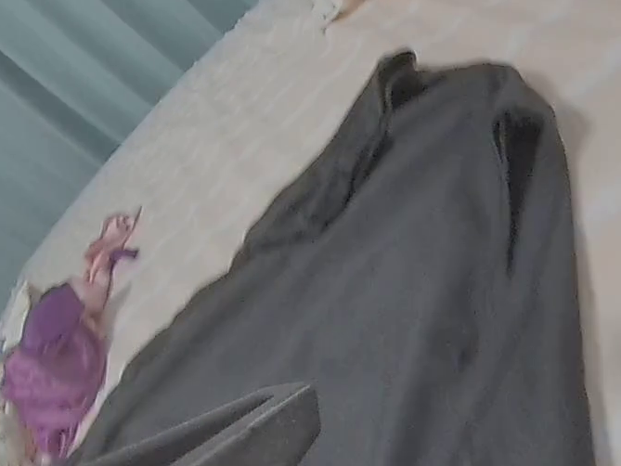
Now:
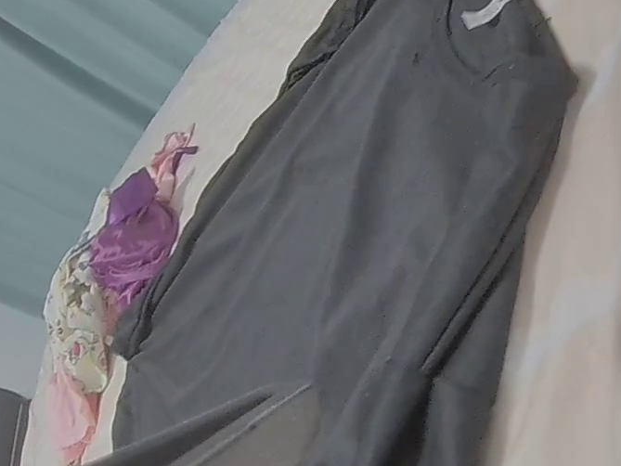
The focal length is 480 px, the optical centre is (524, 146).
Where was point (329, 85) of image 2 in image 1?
[302, 298]
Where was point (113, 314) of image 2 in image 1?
[28, 450]
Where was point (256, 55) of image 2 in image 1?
[219, 148]
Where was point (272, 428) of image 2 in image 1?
on the gripper
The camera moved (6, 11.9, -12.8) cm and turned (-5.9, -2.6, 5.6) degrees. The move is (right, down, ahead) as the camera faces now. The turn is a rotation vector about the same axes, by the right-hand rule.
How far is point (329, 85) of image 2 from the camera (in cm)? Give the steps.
In image 1: (302, 298)
Lens distortion: too large to triangulate
Estimated depth ≈ 38.3 cm
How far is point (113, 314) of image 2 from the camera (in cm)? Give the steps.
In image 1: (28, 450)
Lens distortion: too large to triangulate
Estimated depth ≈ 54.2 cm
